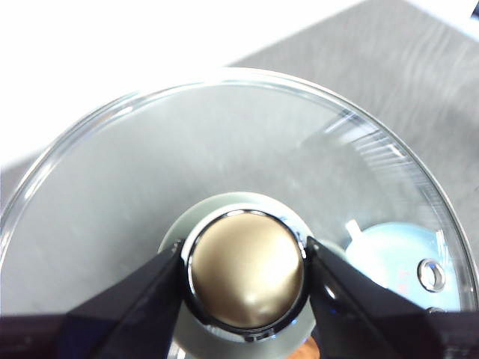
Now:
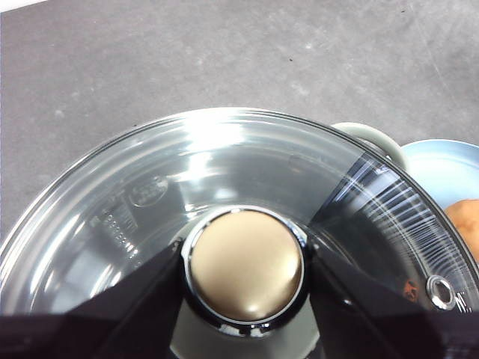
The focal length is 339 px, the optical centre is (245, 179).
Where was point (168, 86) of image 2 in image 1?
[199, 188]
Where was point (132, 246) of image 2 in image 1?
hidden
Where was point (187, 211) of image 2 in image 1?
hidden
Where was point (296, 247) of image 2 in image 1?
moved
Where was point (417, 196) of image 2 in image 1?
hidden
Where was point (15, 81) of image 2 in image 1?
[93, 192]
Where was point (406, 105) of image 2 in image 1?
[373, 190]
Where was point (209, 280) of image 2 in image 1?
moved
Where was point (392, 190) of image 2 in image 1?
hidden
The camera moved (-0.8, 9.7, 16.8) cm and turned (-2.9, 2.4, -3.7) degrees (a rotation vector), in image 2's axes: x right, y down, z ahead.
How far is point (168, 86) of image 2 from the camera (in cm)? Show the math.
In image 1: (199, 188)
Lens distortion: small
Corrected for the turn = (199, 188) rotated by (2.9, -2.4, 3.7) degrees = (185, 167)
Shift in y = 167 − 86 = 81 px
Pixels from centre = 167 − 179 = -12 px
Depth = (focal length × move down − pixels from centre × move ahead) ÷ shift = (339 × 9.7 − (-12) × 16.8) ÷ 81 = (3288.3 − (-201.6)) ÷ 81 = 3489.9 ÷ 81 = 43.1 cm
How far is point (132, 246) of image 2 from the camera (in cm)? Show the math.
In image 1: hidden, so can't triangulate
Depth ≈ 20.9 cm
